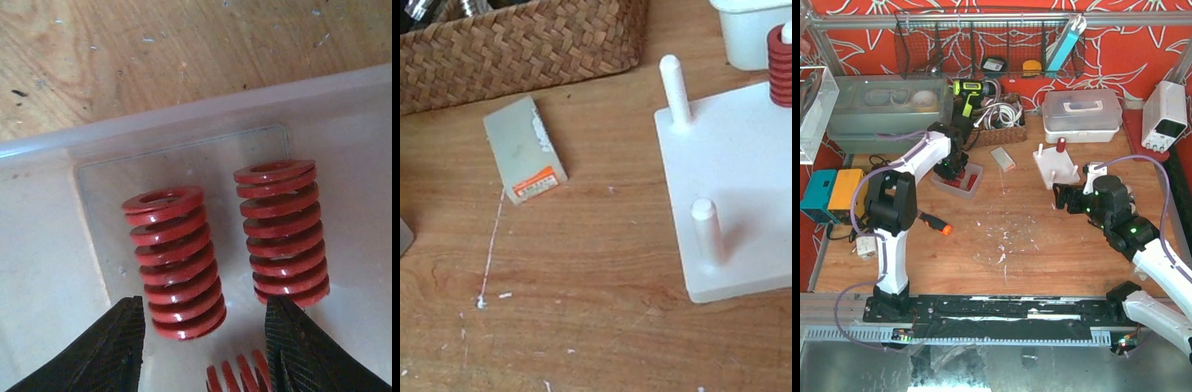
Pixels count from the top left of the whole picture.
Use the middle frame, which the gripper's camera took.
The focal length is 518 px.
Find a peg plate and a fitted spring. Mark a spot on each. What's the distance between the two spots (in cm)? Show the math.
Peg plate: at (781, 202), depth ≈ 32.7 cm
Fitted spring: at (791, 67), depth ≈ 33.7 cm
Difference across the image ≈ 9.0 cm
Depth difference = 33.7 - 32.7 = 1.0 cm
Total distance = √(difference across the image² + depth difference²) = √(9.0² + 1.0²) = 9.1 cm
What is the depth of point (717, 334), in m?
0.309
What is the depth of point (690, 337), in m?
0.313
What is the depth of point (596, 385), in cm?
31.3
